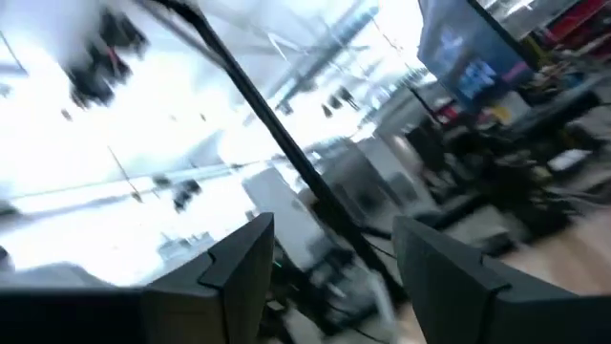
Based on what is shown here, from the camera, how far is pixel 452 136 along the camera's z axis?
0.626 meters

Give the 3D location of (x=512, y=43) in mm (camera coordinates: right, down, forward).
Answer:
(570, -361, 850)

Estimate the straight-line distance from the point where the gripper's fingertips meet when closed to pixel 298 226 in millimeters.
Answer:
4182

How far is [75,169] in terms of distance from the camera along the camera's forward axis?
2491 millimetres

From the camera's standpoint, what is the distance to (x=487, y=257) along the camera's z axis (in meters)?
0.073

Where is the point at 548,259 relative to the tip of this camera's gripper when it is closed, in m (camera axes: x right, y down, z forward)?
(0.429, 0.136, 0.449)

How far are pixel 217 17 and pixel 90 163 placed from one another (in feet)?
5.438

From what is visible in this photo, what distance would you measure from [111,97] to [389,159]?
396.3 cm

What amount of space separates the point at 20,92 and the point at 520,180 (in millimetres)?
2673

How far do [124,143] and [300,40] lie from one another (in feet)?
7.604

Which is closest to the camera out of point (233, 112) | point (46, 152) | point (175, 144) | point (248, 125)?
point (46, 152)

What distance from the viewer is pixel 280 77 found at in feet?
13.463

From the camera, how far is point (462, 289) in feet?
0.219

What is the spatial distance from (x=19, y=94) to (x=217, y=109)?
5.653 feet

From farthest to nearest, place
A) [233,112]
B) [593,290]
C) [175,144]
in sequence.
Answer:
[233,112] → [175,144] → [593,290]

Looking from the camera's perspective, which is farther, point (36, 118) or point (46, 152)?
point (46, 152)

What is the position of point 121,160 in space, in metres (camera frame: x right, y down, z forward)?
(-1.710, -0.130, 2.858)

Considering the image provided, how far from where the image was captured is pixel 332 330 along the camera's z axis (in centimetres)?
89.8

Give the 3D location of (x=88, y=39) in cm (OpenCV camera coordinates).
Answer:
(-145.2, -89.5, 204.8)

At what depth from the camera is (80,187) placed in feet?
8.399

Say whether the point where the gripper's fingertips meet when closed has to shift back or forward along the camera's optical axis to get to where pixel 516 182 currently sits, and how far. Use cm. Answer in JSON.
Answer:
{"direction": "forward", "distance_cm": 53.8}

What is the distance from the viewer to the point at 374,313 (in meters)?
0.828

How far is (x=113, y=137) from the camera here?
8.644 feet

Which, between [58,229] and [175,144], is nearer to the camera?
[58,229]

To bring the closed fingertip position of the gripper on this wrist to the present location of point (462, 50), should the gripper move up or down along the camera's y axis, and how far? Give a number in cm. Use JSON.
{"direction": "up", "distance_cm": 45.8}

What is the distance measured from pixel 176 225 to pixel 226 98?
145.8cm
